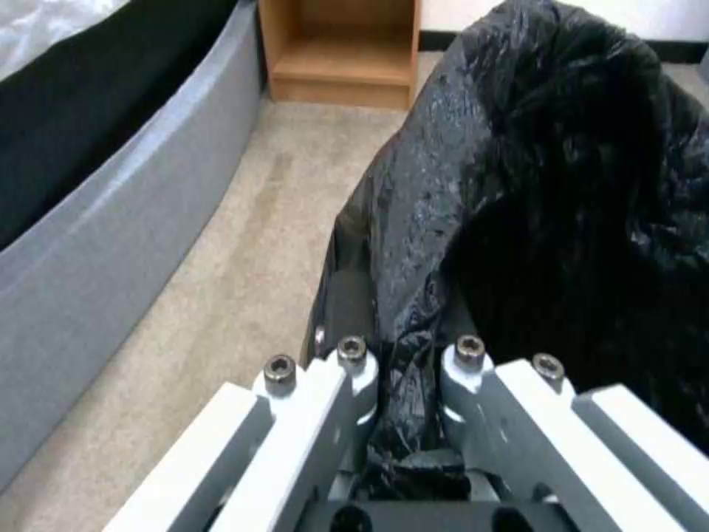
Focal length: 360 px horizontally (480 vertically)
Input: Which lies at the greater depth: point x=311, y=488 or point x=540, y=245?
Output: point x=540, y=245
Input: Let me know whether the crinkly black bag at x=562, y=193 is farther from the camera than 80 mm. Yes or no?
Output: yes
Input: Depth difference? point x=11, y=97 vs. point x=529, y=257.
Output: about 242 mm
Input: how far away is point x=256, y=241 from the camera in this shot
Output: about 708 mm
